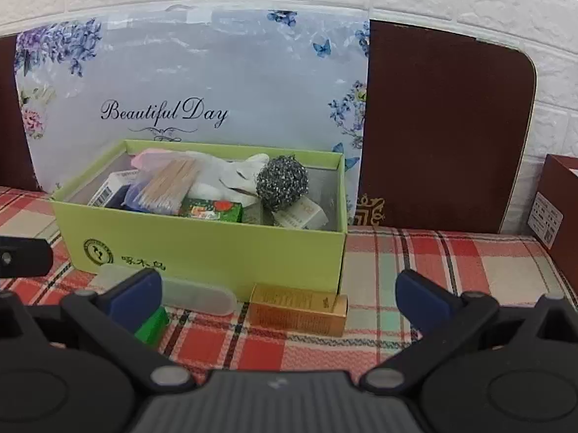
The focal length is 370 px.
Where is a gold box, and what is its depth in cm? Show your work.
Position in the image: (298, 308)
Opposite edges: (248, 305), (346, 316)
Size in pixels = sqrt((346 - 248)**2 + (316 - 305)**2) = 99 px
Actual size ~ 8.1 cm
Depth = focal length * actual size / size in pixels = 370 * 8.1 / 99 = 30.3 cm
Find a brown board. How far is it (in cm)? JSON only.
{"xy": [448, 129], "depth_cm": 38.7}
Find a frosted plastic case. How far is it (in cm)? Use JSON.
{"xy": [197, 294], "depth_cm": 30.8}
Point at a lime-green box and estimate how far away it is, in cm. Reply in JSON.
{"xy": [202, 242], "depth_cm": 29.6}
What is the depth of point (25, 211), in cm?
44.4
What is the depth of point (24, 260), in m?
0.130
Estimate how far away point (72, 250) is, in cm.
33.3
